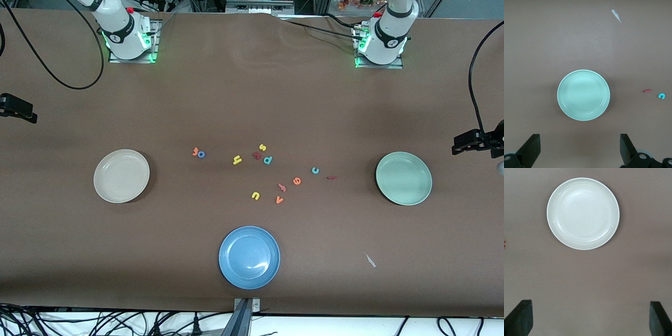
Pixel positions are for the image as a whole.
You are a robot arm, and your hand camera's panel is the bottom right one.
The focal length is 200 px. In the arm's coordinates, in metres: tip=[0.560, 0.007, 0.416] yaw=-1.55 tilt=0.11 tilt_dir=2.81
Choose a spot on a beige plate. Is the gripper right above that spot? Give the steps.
Beige plate: pixel (583, 213)
Spot straight below the gripper: (606, 222)
Gap right in the image ≈ -0.065 m
Gap up in the image ≈ 0.024 m
Image right, in the arm's axes = (cos(yaw), sin(yaw)) = (cos(-1.55), sin(-1.55)) = (0.021, -1.000)
Image up, in the arm's axes = (-sin(yaw), cos(yaw)) = (1.000, 0.021)
Move = gap right × image right + gap up × image up = -0.065 × (0.021, -1.000) + 0.024 × (1.000, 0.021) = (0.023, 0.066) m
Target = tip + move = (0.560, 0.007) + (0.023, 0.066) = (0.583, 0.073) m
Length of the move = √(0.023² + 0.066²) = 0.070 m
Lined up (within 0.02 m)? 0.070 ≥ 0.02, so no
